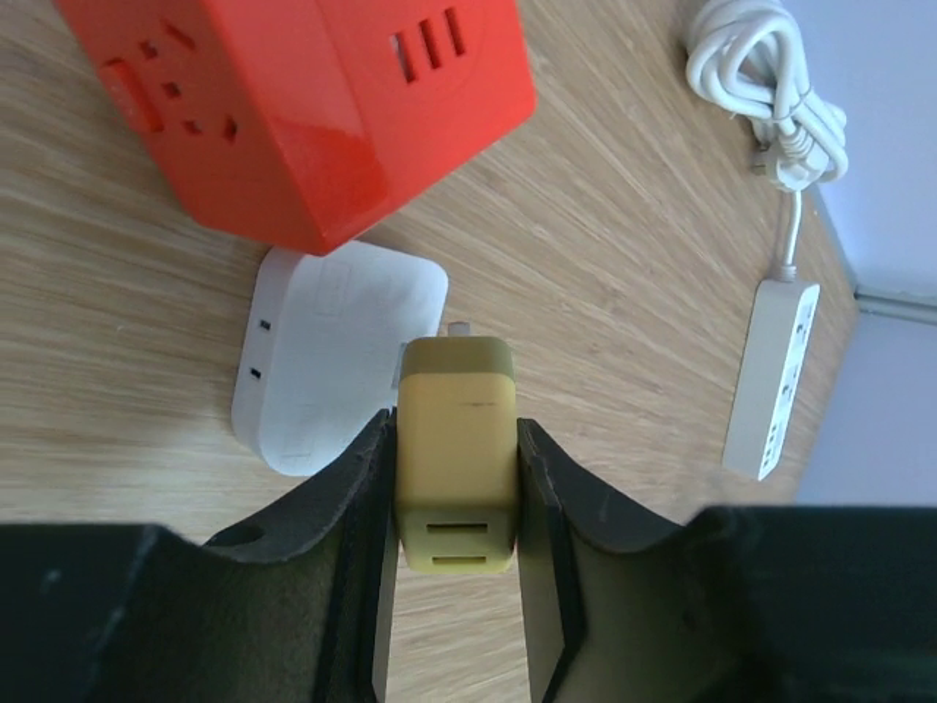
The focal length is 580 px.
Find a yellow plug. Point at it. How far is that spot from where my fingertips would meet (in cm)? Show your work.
Where the fingertips would meet: pixel (456, 425), depth ≈ 14.9 cm
Yellow plug: pixel (457, 440), depth ≈ 12.2 cm
Forward = object depth - fingertip depth = 12.2 - 14.9 = -2.7 cm
Right of the fingertips ≈ 0.1 cm
Down from the fingertips ≈ 0.0 cm
Distance = √(forward² + right² + down²) = √((-2.7)² + 0.1² + 0.0²) = 2.7 cm
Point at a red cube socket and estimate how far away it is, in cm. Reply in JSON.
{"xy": [308, 101], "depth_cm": 8.5}
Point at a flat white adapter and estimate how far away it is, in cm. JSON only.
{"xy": [337, 359], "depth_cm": 15.2}
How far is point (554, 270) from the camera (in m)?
0.24
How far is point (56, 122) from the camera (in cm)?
11.0
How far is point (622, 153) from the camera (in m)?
0.25
